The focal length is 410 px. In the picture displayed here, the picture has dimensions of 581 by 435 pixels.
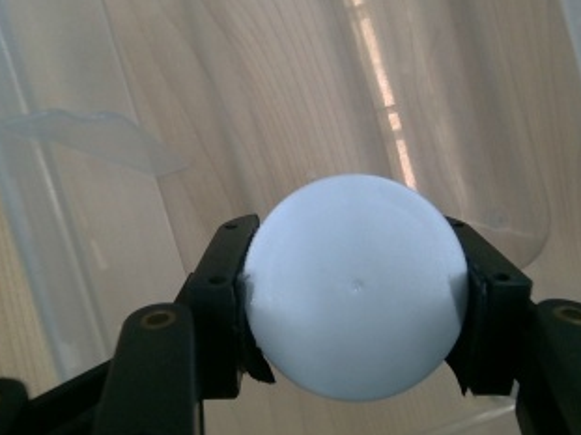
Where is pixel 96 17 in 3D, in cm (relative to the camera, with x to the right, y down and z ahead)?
(-8.4, -8.7, 17.9)

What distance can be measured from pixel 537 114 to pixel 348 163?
9.7cm

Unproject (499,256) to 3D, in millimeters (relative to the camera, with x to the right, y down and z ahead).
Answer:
(41, 8, 78)

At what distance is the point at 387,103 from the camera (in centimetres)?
18.6

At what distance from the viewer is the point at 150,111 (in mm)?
181

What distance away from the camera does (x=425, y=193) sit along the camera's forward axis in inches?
7.43

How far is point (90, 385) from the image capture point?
0.065 m

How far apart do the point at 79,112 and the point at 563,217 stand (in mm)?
231

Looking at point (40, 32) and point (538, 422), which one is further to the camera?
point (40, 32)

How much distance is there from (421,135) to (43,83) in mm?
169

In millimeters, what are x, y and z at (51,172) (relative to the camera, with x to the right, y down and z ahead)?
(-103, -19, 179)

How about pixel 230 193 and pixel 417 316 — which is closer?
pixel 417 316

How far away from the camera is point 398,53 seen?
186mm

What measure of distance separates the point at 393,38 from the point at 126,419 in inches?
7.34

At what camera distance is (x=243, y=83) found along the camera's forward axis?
0.599 ft

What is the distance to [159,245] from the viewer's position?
182 millimetres

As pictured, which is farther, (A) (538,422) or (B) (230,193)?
(B) (230,193)

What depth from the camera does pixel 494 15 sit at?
189mm

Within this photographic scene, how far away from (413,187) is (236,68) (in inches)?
3.85

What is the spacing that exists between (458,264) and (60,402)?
2.78 inches

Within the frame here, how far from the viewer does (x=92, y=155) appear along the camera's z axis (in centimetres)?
18.0
